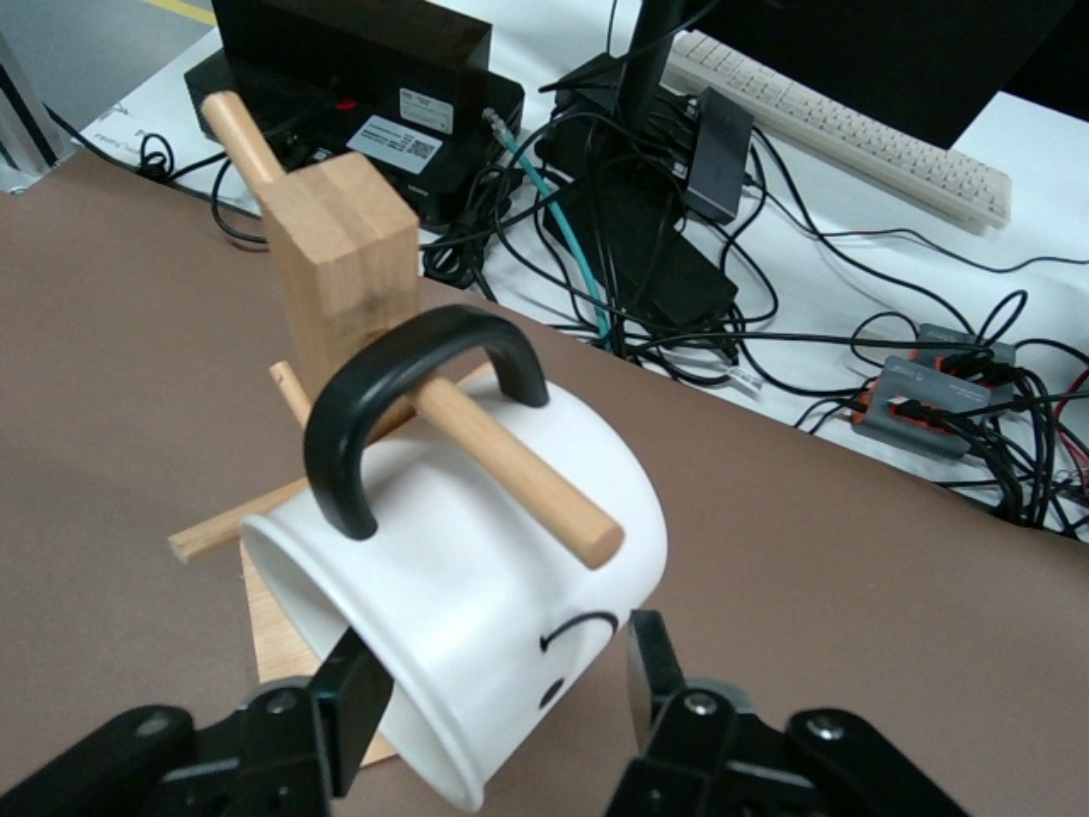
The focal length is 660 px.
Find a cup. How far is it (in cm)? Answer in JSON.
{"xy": [482, 617], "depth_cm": 13.7}
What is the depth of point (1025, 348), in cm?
66.6
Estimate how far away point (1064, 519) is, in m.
0.554
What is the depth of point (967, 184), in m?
0.748
